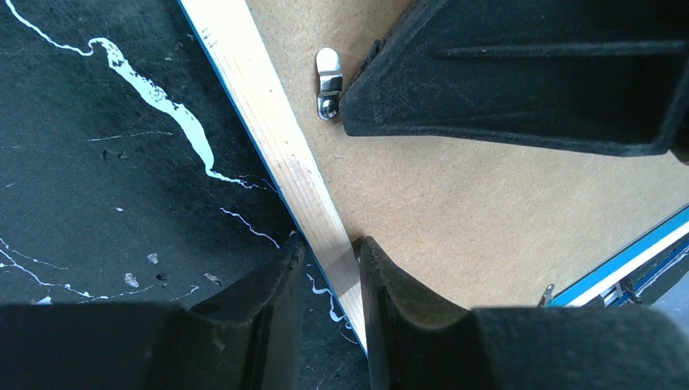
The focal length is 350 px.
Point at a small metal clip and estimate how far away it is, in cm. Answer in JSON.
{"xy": [326, 57], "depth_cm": 11.0}
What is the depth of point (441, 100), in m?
0.10
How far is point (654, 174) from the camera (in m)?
0.22
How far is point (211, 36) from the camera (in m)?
0.09
